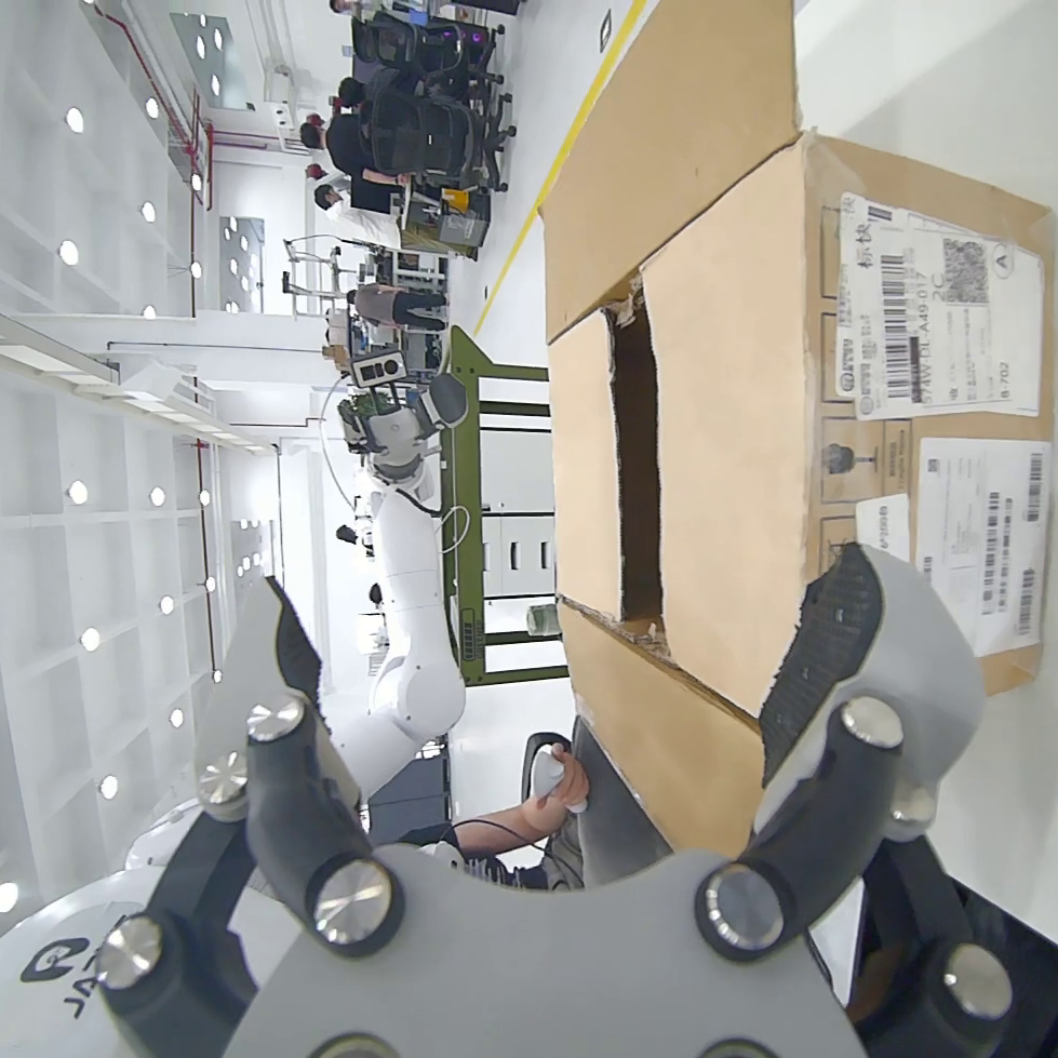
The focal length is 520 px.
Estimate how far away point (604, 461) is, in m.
0.37
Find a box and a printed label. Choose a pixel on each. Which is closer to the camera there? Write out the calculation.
Box: pixel (719, 457), depth ≈ 24.5 cm
Printed label: pixel (939, 307), depth ≈ 20.6 cm
Depths: 20.6 < 24.5
Closer to the camera: printed label
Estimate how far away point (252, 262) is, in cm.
607.3
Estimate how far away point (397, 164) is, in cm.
304.9
